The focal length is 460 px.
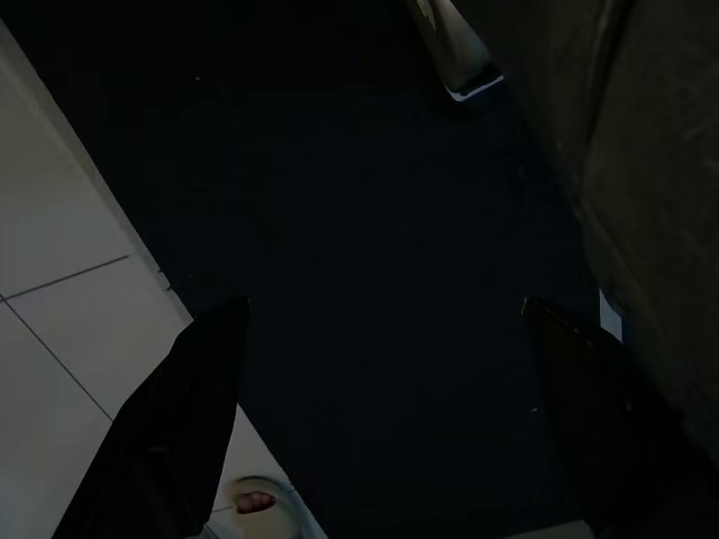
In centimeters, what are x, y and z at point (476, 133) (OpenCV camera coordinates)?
(13.3, -15.3, 54.0)

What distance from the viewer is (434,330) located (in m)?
0.658

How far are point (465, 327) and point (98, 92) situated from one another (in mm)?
543

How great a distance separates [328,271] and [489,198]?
0.227m

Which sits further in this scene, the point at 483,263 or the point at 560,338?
the point at 483,263

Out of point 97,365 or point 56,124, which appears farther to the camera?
point 97,365

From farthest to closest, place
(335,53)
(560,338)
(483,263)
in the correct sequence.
(483,263), (335,53), (560,338)

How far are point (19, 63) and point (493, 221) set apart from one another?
0.564m

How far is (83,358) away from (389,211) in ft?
1.625

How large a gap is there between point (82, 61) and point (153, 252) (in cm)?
22.6

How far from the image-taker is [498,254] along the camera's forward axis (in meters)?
0.611

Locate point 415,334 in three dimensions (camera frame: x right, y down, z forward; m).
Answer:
(0.074, 0.102, 0.657)

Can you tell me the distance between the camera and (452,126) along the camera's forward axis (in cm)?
53.5

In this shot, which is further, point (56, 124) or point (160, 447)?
point (56, 124)

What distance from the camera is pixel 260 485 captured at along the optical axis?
0.785m

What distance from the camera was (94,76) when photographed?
49.3 centimetres

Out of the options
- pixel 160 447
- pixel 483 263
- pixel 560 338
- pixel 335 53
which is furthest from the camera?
pixel 483 263

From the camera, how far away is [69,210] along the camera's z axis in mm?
559

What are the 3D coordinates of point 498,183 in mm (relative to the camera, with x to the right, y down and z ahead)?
(167, -99, 569)

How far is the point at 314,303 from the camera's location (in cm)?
62.6

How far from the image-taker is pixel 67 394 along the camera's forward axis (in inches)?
27.27

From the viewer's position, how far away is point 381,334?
654 millimetres

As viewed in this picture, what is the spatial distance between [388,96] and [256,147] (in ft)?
0.533
